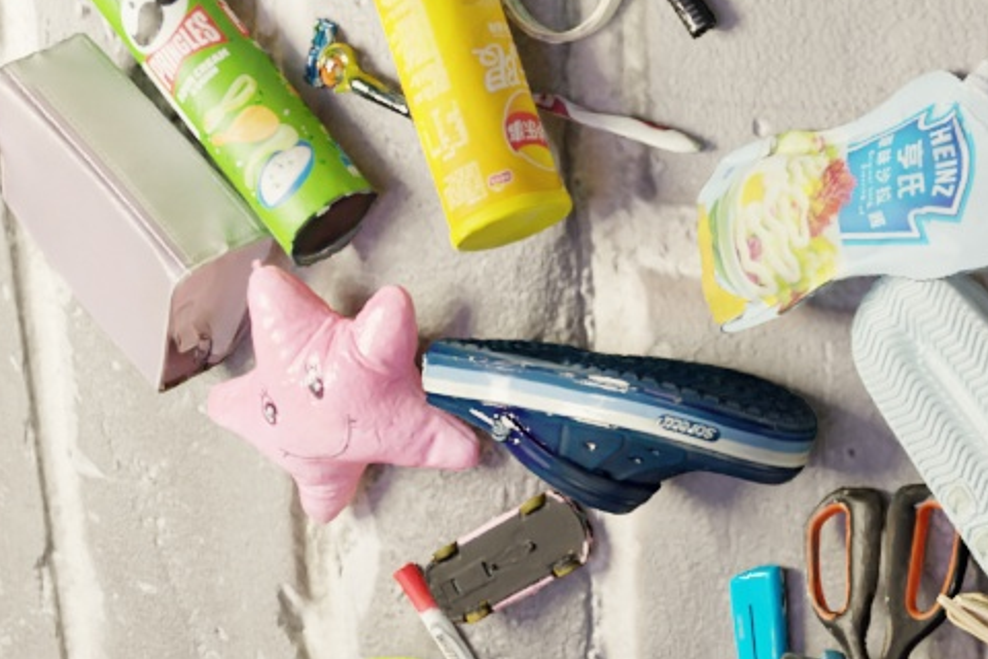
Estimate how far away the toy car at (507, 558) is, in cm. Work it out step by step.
Endpoints: (435, 602), (588, 516)
Physical size ≈ 11.1 cm
Size in the image = sqrt((588 - 435)^2 + (602 - 516)^2) = 176 px
Focal length ≈ 1890 px
Depth = focal length * physical size / size in the image = 1890 * 11.1 / 176 = 119.2 cm
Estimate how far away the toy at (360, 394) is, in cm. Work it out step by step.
Endpoints: (251, 272), (357, 491)
Physical size ≈ 15.7 cm
Size in the image = sqrt((357 - 251)^2 + (491 - 272)^2) = 243 px
Depth = focal length * physical size / size in the image = 1890 * 15.7 / 243 = 122.1 cm
